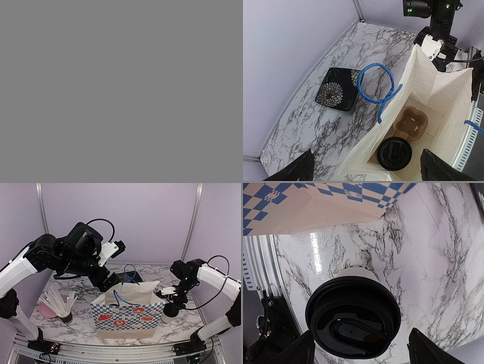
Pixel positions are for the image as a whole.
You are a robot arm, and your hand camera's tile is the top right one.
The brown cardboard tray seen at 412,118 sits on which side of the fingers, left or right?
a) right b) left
a
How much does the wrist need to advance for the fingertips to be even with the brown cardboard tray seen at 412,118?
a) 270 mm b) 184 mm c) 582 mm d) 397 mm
a
